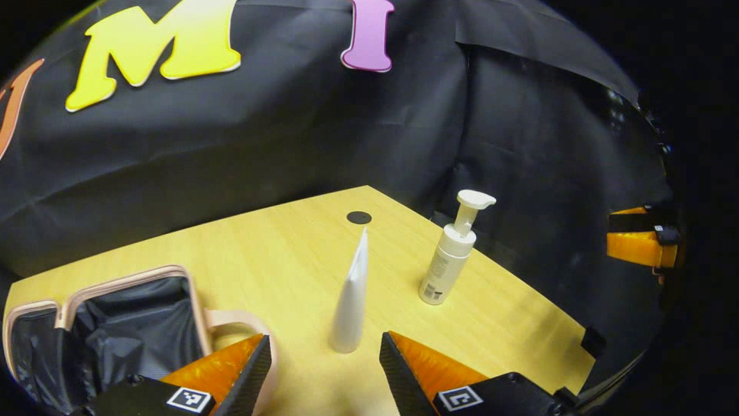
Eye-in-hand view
Prompt: What's the distance from my viewpoint to the white pump bottle seen at column 452, row 252 in cm? Roughly is fine.
Response: 27

Prompt: which is deeper the white tube seen at column 352, row 298 or the wooden table seen at column 301, row 264
Response: wooden table

Prompt: Quick one: depth of pixel column 418, row 131 in cm? Roughly is fine.
Response: 64

